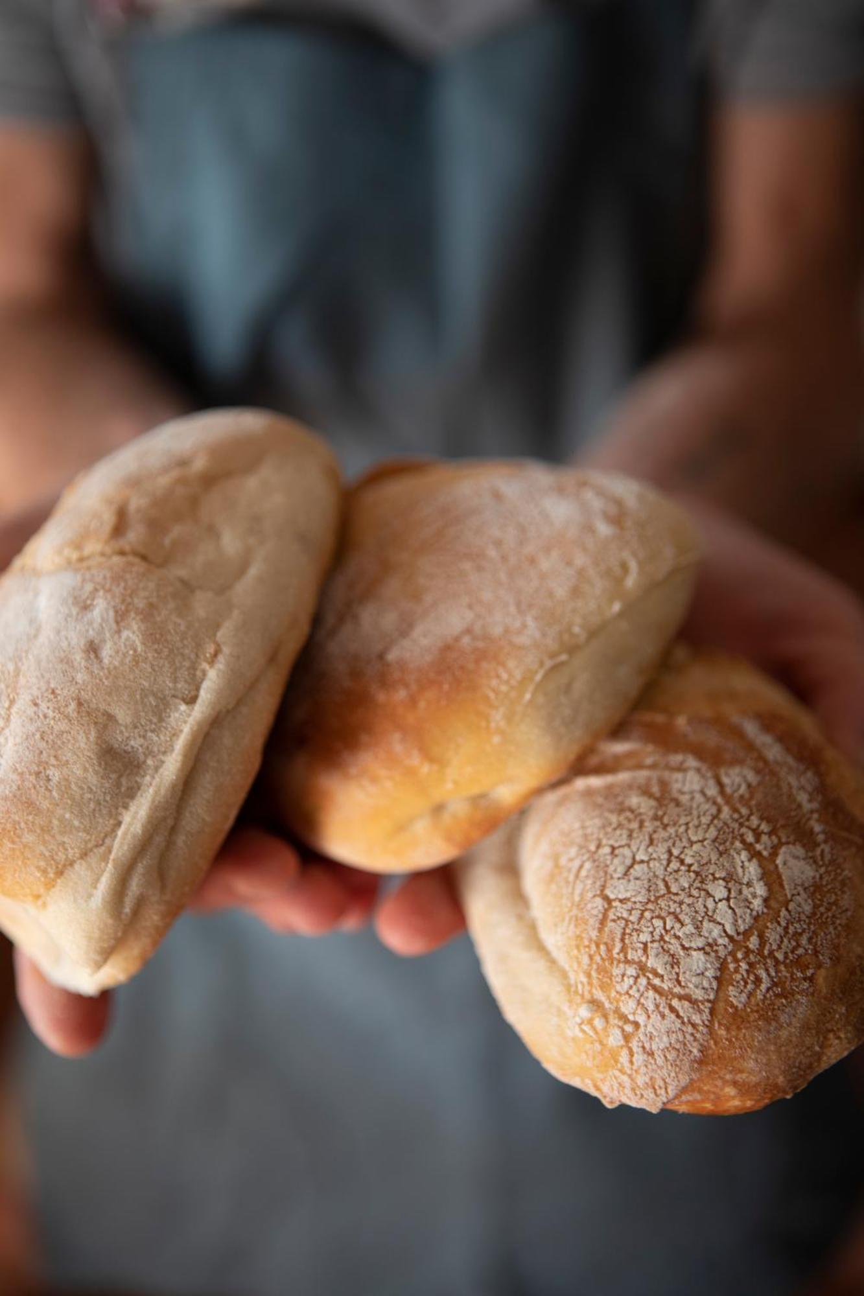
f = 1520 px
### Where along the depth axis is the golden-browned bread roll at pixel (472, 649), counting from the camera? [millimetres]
321

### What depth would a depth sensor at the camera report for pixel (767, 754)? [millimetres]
324

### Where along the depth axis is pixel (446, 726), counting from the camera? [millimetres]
321

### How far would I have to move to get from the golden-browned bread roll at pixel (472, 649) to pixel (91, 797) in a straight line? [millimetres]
84

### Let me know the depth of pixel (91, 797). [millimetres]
299

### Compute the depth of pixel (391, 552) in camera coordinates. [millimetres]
340

